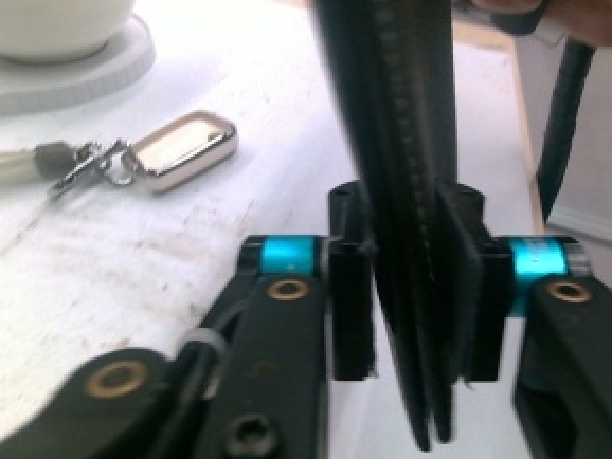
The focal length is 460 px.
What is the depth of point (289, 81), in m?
0.370
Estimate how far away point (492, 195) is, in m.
0.301
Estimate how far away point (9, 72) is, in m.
0.297
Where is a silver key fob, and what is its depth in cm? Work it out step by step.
Position in the image: (195, 140)
Endpoints: (135, 176), (227, 123)
Size in pixels = sqrt((227 - 135)**2 + (176 - 123)**2) = 106 px
Physical size ~ 6.5 cm
Distance from the camera = focal length * physical size / size in pixels = 460 * 6.5 / 106 = 28.2 cm
